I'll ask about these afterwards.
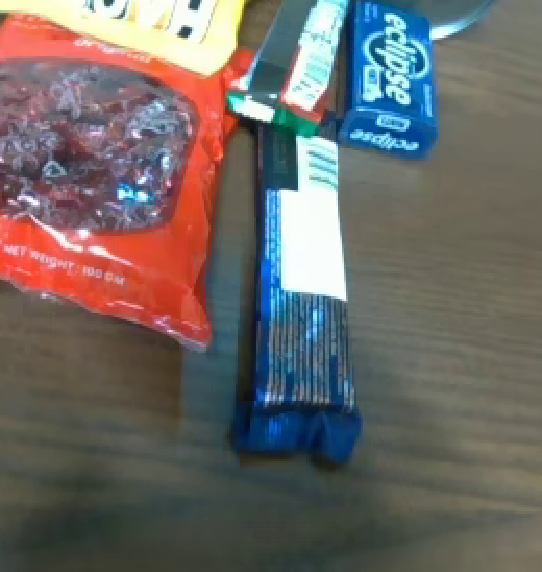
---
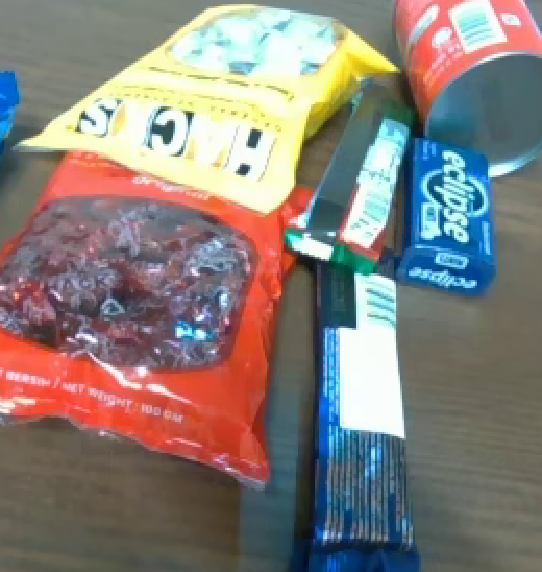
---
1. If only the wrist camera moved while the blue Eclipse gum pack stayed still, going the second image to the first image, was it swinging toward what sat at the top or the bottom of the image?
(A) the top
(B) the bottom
B
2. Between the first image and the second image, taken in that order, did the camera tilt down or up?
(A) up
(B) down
A
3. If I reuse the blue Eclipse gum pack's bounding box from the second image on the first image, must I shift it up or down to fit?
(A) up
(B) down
A
